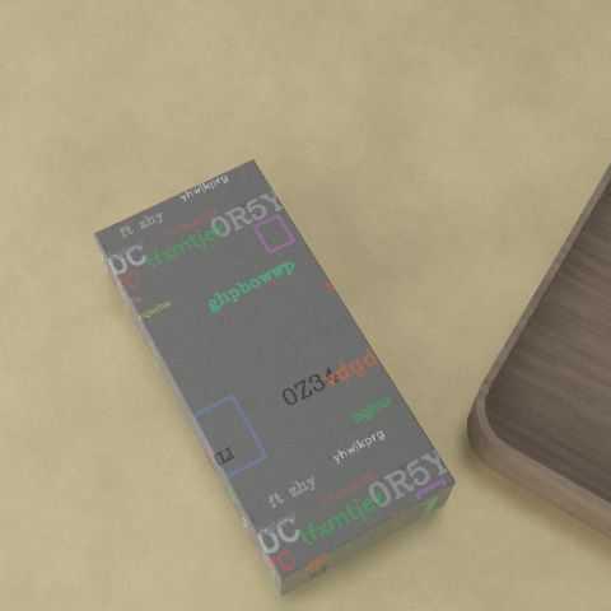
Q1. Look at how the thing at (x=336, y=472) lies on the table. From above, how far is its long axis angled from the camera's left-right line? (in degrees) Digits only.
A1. 61

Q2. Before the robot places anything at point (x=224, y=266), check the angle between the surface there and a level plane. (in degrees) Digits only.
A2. 0

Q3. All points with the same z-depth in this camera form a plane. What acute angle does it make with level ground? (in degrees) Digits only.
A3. 25

